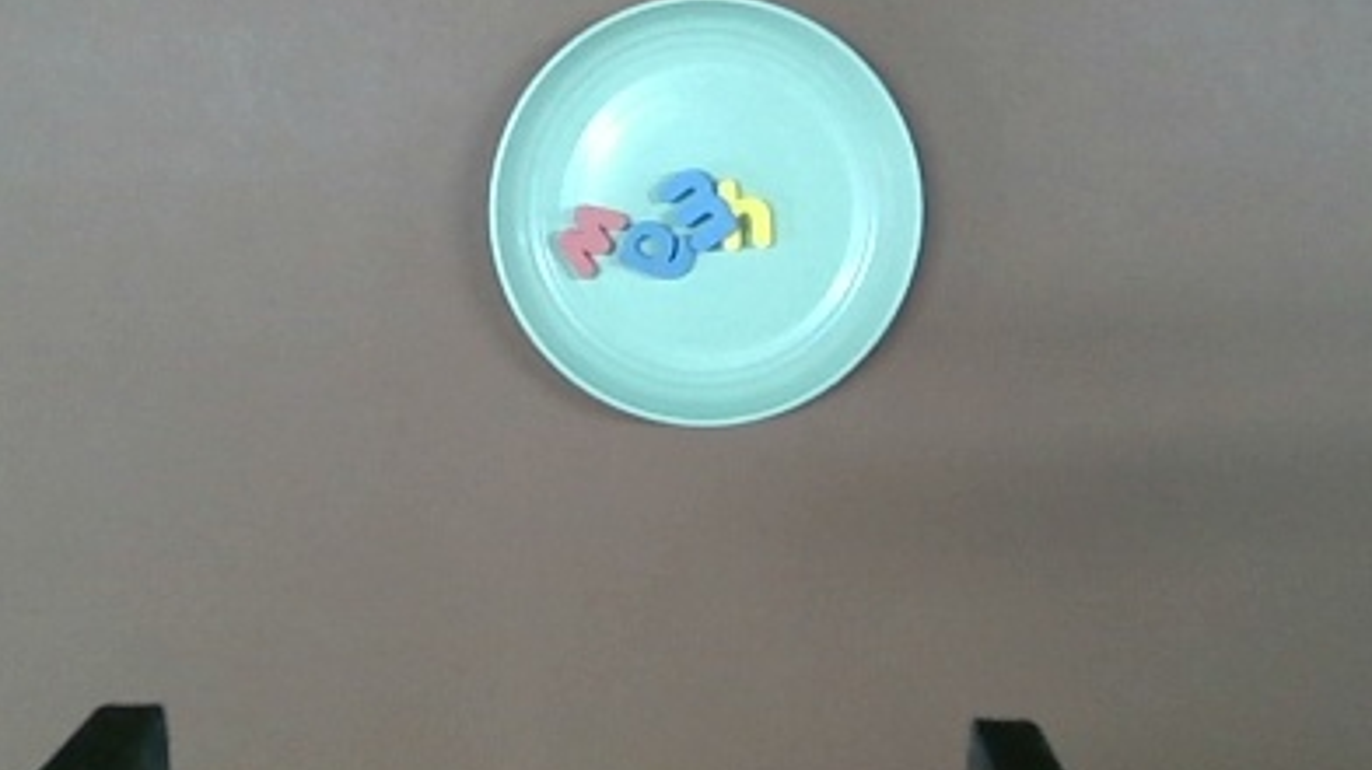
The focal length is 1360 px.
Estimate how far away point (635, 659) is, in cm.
67.4
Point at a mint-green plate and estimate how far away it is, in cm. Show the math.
Pixel: (726, 85)
Endpoints: (491, 210), (922, 210)
Size in pixels = 922 - 491 = 431 px
Physical size ≈ 20.0 cm
Depth = focal length · physical size / size in pixels = 1360 · 20.0 / 431 = 63.1 cm
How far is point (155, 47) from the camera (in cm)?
64.8
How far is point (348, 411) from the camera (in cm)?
66.3
